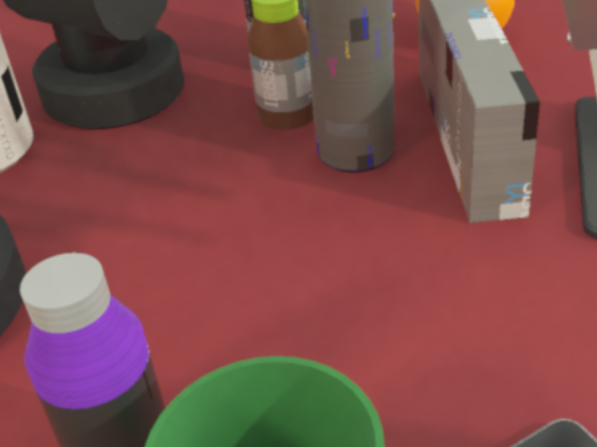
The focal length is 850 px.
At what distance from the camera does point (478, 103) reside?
459mm

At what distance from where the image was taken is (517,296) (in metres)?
0.46

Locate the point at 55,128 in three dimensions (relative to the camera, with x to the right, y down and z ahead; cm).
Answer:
(-17.5, -6.9, 63.1)

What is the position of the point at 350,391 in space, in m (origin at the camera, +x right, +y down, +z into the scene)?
(0.020, 0.064, 0.326)

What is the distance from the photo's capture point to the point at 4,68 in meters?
0.57

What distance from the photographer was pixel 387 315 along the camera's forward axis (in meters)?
0.46

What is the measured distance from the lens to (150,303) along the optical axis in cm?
48.1

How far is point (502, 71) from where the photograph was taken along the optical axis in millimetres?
484

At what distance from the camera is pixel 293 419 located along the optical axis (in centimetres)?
35.3

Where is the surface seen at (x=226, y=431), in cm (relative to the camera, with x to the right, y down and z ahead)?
(-2.9, 8.4, 35.0)

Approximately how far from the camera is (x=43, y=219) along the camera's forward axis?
0.55m

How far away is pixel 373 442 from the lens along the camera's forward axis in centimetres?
31.1
